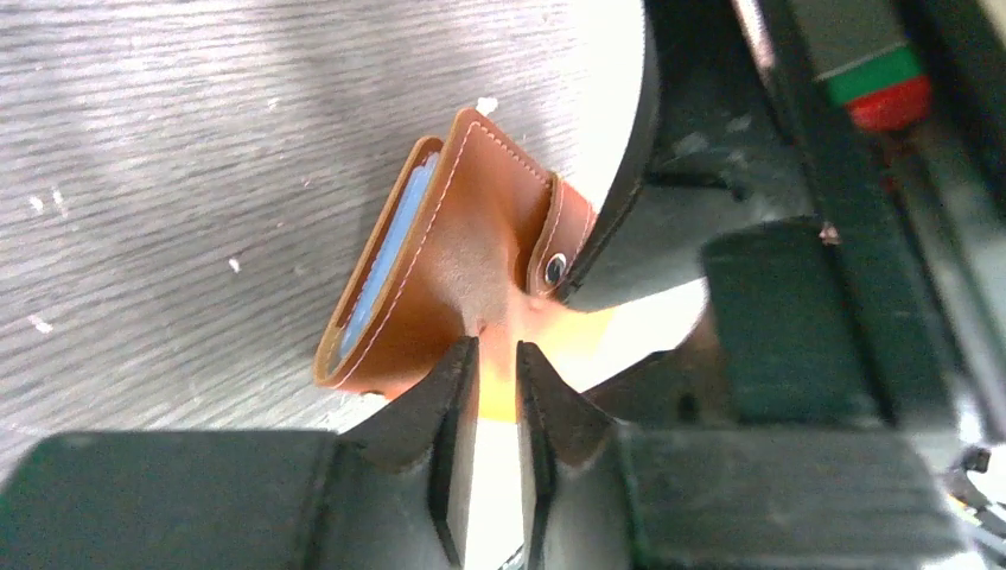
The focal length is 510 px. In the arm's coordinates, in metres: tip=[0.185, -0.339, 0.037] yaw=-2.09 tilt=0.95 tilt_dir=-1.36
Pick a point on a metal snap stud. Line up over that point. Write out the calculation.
Metal snap stud: pixel (556, 264)
Spot straight below the gripper: (494, 349)
Gap right in the image ≈ 0.027 m
Gap up in the image ≈ 0.020 m
Image right, in the arm's axes = (cos(yaw), sin(yaw)) = (cos(-2.09), sin(-2.09)) = (-0.496, -0.868)
Image up, in the arm's axes = (-sin(yaw), cos(yaw)) = (0.868, -0.496)
Move = gap right × image right + gap up × image up = 0.027 × (-0.496, -0.868) + 0.020 × (0.868, -0.496) = (0.004, -0.033) m
New position = tip + move = (0.185, -0.339) + (0.004, -0.033) = (0.189, -0.372) m
Length of the move = √(0.004² + (-0.033)²) = 0.033 m
Lined up before moving (within 0.02 m)? 0.033 ≥ 0.02, so no
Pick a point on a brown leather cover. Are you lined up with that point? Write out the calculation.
Brown leather cover: pixel (504, 216)
Spot straight below the gripper: (494, 349)
Gap right in the image ≈ 0.007 m
Gap up in the image ≈ 0.038 m
Image right, in the arm's axes = (cos(yaw), sin(yaw)) = (cos(-2.09), sin(-2.09)) = (-0.496, -0.868)
Image up, in the arm's axes = (-sin(yaw), cos(yaw)) = (0.868, -0.496)
Move = gap right × image right + gap up × image up = 0.007 × (-0.496, -0.868) + 0.038 × (0.868, -0.496) = (0.030, -0.025) m
New position = tip + move = (0.185, -0.339) + (0.030, -0.025) = (0.215, -0.364) m
Length of the move = √(0.030² + (-0.025)²) = 0.039 m
Lined up (within 0.02 m)? 0.039 ≥ 0.02, so no
